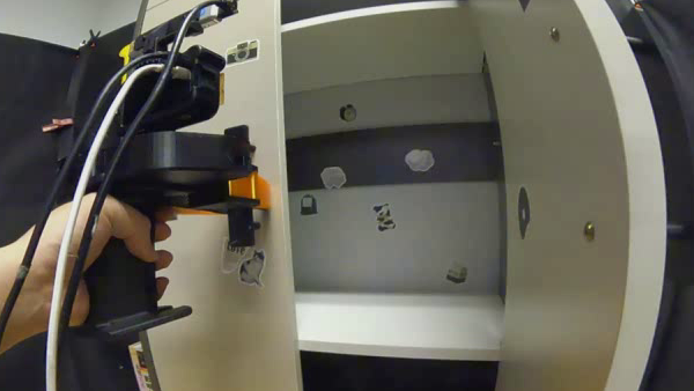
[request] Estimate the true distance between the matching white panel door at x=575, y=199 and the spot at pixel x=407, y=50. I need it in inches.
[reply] ~18.7 inches.
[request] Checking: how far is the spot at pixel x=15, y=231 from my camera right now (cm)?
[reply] ~72.6 centimetres.
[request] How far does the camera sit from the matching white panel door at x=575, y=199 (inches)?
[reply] ~5.9 inches.
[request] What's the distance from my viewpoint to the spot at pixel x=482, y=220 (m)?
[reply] ~0.579 metres.
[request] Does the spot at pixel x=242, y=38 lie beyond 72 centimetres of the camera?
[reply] No.
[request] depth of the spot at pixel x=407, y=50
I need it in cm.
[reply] ~54.5 centimetres.
